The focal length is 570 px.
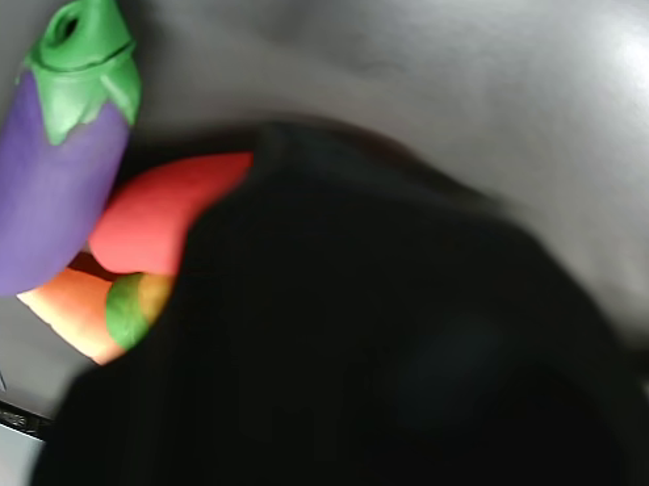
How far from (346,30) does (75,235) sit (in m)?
0.097

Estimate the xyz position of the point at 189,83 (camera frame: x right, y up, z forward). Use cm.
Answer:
(-3.6, 4.2, 14.3)

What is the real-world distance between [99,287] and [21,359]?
0.178 metres

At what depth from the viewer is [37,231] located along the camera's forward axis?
5.77 inches

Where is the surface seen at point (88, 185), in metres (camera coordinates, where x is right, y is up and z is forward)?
(-0.062, 0.015, 0.138)

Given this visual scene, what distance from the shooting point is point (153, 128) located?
0.157 metres

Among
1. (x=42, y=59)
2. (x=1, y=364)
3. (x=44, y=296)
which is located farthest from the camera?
(x=1, y=364)

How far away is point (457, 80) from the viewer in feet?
0.448

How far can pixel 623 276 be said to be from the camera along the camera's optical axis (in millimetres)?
200

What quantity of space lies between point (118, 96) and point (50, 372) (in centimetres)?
29.5

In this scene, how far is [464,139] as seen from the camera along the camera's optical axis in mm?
152

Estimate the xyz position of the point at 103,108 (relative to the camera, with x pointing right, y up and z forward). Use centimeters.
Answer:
(-5.2, 3.1, 12.0)

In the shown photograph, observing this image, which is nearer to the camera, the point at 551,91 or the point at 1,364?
the point at 551,91

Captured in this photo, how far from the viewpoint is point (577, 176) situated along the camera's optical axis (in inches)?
6.27

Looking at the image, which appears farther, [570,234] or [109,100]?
[570,234]

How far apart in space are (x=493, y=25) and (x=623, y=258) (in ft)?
0.379

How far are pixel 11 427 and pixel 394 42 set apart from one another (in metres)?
0.504

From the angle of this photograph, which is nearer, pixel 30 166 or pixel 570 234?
pixel 30 166

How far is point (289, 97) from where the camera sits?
0.478 feet

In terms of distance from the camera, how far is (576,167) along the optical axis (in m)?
0.156

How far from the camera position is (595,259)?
0.193m

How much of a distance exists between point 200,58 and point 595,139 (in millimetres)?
112

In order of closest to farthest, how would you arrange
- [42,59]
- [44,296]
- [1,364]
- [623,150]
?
[42,59], [623,150], [44,296], [1,364]
